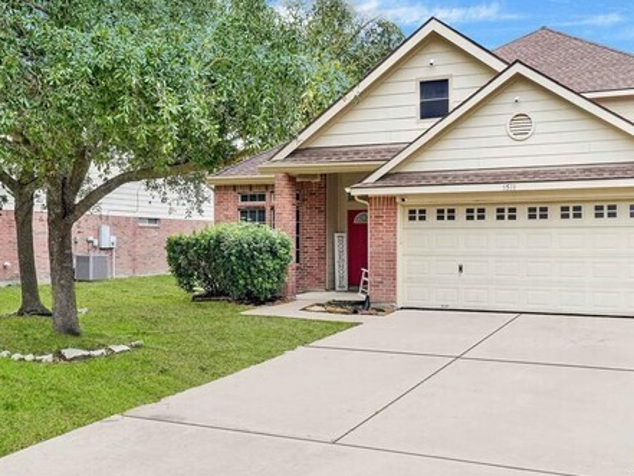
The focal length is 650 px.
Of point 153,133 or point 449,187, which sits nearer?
point 153,133

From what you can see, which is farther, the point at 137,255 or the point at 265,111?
the point at 137,255

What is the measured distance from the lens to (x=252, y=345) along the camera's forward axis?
9.62 meters

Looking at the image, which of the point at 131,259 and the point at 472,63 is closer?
the point at 472,63

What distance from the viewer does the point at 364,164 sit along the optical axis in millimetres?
14376

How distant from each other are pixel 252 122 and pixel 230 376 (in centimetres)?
345

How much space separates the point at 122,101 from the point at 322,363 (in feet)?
13.2

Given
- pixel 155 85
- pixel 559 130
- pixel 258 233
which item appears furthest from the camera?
pixel 258 233

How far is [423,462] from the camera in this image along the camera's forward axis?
15.8 feet

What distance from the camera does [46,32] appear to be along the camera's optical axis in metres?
7.34

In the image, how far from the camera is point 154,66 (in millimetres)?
7332

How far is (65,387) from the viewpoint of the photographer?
7.16 meters

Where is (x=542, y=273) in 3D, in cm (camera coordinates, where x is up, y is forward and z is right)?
(-70, 1226, 436)

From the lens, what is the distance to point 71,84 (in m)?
7.25

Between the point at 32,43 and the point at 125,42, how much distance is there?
1.24 meters

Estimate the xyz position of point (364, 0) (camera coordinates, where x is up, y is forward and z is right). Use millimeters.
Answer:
(10749, 29172, 2163)

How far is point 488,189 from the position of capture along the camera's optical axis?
473 inches

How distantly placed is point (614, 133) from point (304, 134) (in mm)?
6882

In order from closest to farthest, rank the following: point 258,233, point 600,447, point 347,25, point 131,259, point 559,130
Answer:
1. point 600,447
2. point 559,130
3. point 258,233
4. point 131,259
5. point 347,25

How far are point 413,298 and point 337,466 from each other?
29.1 feet

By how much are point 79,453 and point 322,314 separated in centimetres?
792

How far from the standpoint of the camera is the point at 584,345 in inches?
361

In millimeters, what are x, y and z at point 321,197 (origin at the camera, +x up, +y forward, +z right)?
(1022, 16441, 120)
